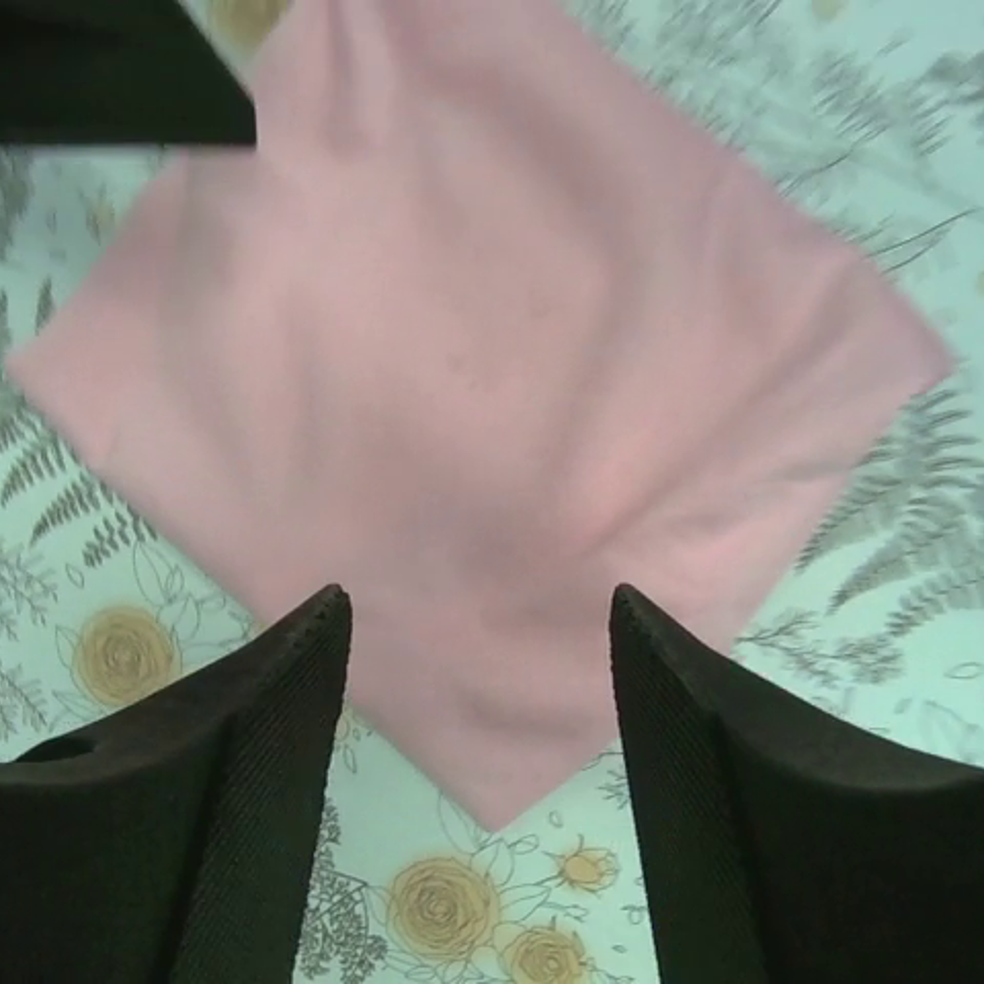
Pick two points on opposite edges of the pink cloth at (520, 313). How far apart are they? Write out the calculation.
True size ≈ 22.0 cm
Opposite edges: (269, 615), (683, 118)
Apparent size = √((683 - 269)² + (615 - 118)²) = 647 px
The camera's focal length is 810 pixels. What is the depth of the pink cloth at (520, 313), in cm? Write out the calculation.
Distance from the camera = focal length · true size / apparent size = 810 · 22.0 / 647 = 27.5 cm
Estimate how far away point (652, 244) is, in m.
0.265
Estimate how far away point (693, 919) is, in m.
0.089
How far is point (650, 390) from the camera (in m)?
0.258
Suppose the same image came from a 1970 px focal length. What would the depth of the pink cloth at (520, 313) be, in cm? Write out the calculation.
Distance from the camera = focal length · true size / apparent size = 1970 · 22.0 / 647 = 67.0 cm
